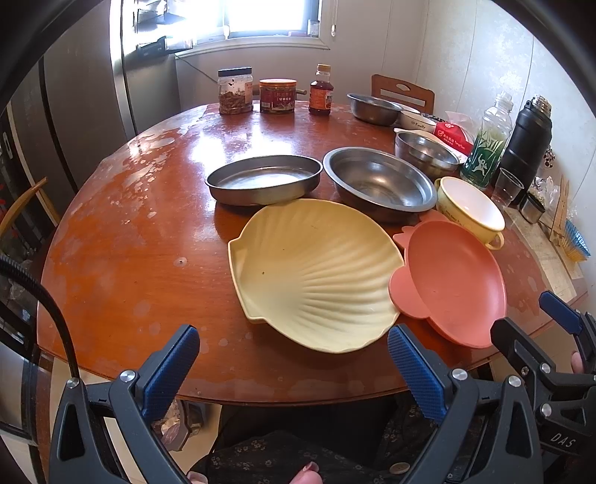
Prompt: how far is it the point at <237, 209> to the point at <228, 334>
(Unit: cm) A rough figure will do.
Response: Approx. 15 cm

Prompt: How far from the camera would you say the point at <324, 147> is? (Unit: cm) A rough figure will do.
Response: Approx. 38 cm

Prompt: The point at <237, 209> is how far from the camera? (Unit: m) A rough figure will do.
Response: Approx. 0.25 m

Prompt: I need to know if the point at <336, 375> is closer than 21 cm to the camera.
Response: Yes

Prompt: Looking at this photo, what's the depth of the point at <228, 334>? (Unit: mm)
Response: Approx. 163 mm

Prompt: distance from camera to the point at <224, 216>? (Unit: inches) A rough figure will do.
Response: Approx. 10 in

